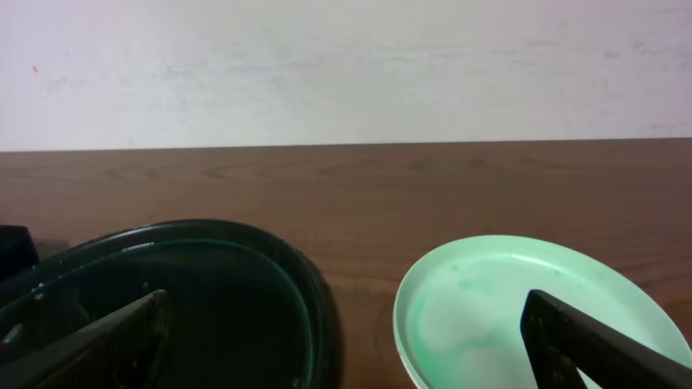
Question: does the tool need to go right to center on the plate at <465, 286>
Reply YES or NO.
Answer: YES

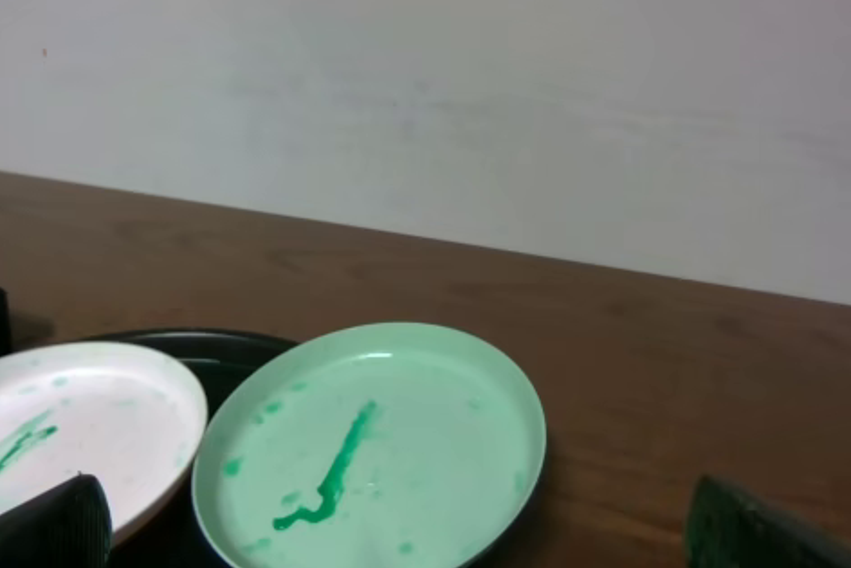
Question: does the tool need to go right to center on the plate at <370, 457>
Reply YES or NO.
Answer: NO

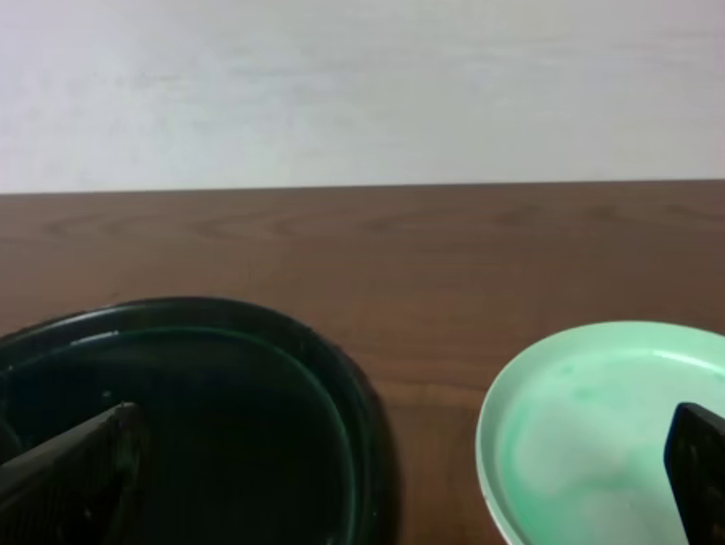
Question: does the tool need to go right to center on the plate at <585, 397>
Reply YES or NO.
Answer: YES

